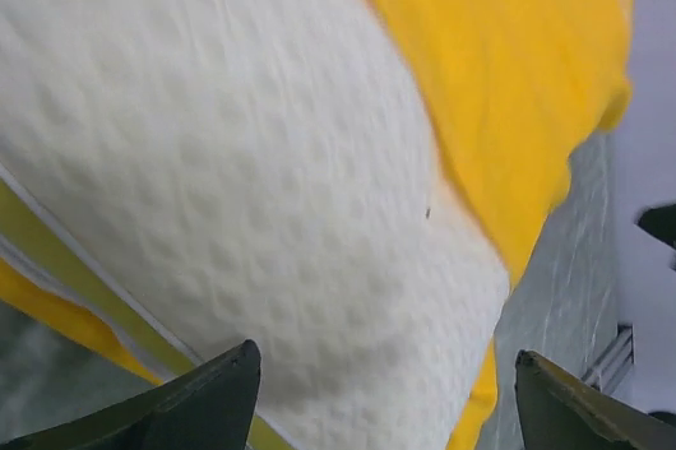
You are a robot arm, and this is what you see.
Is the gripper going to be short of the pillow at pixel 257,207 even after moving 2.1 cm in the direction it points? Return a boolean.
True
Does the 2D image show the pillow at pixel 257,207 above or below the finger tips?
Above
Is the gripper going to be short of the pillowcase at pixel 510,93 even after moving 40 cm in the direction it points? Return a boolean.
False
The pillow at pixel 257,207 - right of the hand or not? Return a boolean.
False
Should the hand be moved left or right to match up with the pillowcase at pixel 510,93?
Right
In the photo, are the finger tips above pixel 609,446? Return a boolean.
True
